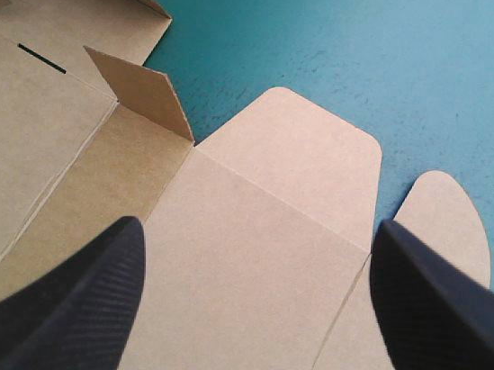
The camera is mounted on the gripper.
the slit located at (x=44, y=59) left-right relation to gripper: Left
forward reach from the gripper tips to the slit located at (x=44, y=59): 35.9 centimetres
